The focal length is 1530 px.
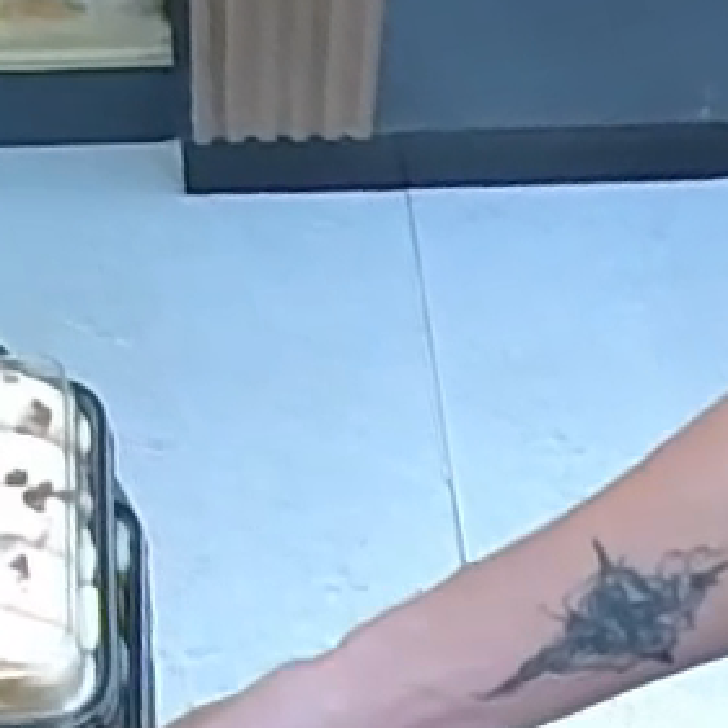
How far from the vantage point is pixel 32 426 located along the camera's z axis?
23.00 inches

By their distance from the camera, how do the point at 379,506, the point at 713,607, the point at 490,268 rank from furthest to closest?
the point at 490,268 → the point at 379,506 → the point at 713,607

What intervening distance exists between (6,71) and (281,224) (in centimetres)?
35.0

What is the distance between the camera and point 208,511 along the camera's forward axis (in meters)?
1.464

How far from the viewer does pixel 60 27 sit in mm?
1658

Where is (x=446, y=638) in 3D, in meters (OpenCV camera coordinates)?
(0.024, 0.080, 0.453)

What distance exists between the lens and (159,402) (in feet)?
4.933

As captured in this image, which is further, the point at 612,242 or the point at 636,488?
the point at 612,242

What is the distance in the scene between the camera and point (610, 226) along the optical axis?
1.745 m

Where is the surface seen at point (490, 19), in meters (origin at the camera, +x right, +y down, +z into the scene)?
(0.131, -0.359, 1.617)

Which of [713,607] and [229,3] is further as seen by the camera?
[229,3]

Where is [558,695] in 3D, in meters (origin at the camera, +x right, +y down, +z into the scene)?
(0.055, 0.095, 0.448)

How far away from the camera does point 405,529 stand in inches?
59.43

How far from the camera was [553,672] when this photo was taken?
44.2cm

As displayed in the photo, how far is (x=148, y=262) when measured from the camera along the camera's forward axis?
1.628 m

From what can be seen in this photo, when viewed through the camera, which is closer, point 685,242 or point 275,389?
point 275,389

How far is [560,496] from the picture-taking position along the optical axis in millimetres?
1583

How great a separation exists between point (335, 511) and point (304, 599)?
0.098 m

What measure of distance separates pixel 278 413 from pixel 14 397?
95.1 cm

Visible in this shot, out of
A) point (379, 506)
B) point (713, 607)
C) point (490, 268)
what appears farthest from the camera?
point (490, 268)

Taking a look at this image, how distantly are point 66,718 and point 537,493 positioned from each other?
106.6 cm

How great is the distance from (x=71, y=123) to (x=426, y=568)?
653 millimetres

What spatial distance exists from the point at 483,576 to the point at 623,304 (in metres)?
1.279
